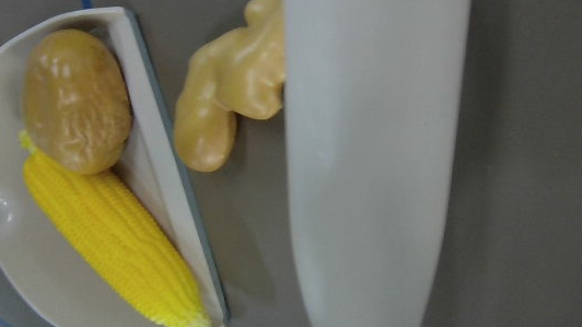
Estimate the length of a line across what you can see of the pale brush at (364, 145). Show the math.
Physical size ≈ 4.5 cm
Edge pixels: (287, 145), (454, 145)
Apparent size = 454 − 287 = 167 px
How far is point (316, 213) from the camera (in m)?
0.129
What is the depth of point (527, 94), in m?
0.194
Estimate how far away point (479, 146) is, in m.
0.211
